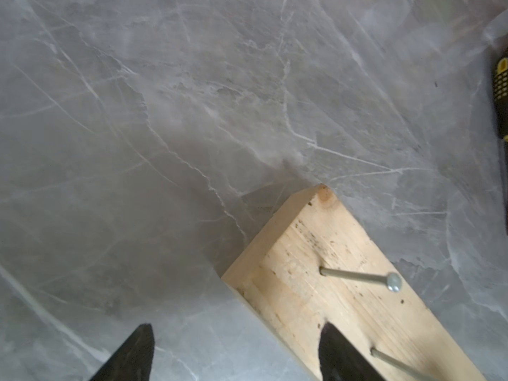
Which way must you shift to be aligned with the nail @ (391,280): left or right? Right, no doubt.
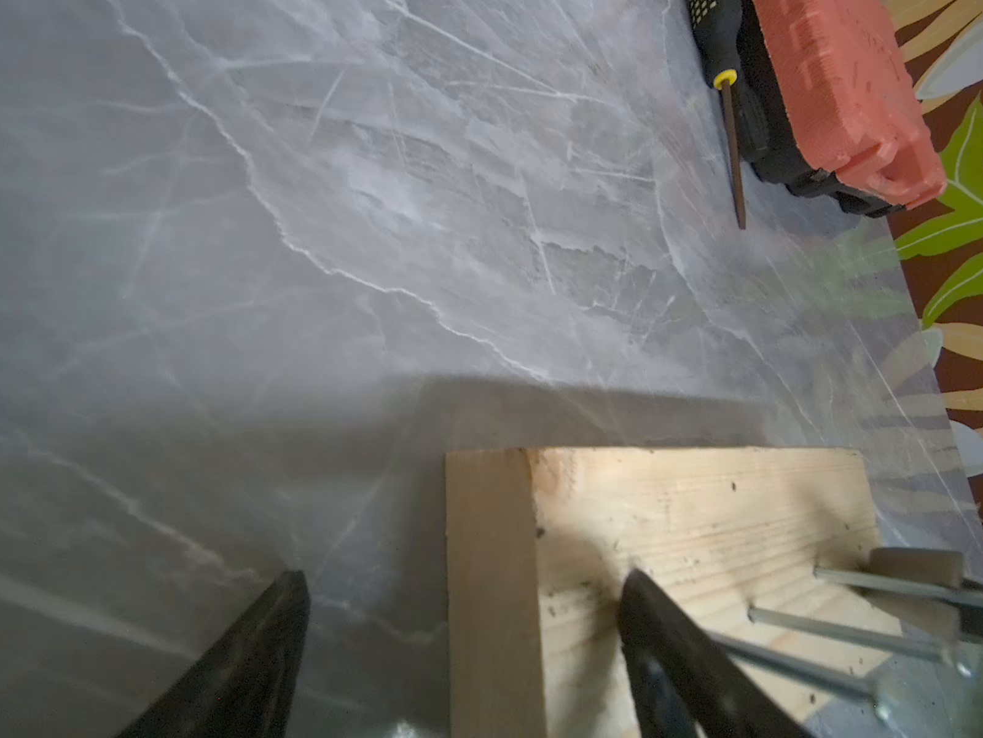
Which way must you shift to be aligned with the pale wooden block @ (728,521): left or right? Right, no doubt.
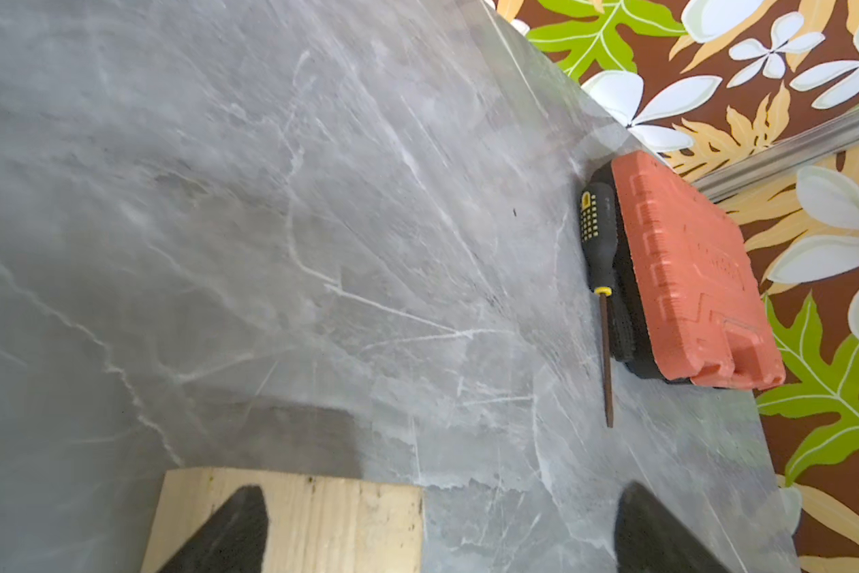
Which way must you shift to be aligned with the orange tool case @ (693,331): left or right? Right, no doubt.
